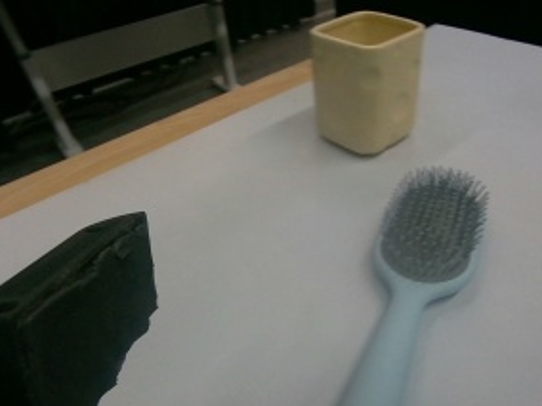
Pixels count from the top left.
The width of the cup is 3.9 in.
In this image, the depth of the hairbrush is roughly 10.7 in.
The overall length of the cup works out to 5.5 in.
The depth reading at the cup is 13.8 in.
